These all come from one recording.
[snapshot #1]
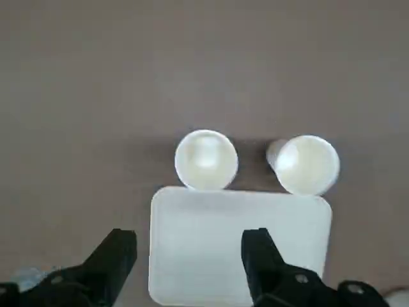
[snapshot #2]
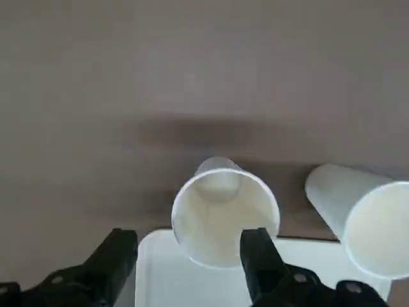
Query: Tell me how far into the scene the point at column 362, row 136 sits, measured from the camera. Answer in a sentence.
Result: The point at column 362, row 136 sits about 27.5 centimetres away.
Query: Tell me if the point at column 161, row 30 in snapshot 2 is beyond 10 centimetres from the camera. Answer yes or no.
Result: Yes.
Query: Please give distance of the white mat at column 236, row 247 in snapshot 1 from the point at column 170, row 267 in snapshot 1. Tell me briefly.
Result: About 12.2 centimetres.
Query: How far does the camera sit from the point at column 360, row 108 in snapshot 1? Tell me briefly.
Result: Depth: 40.5 centimetres.
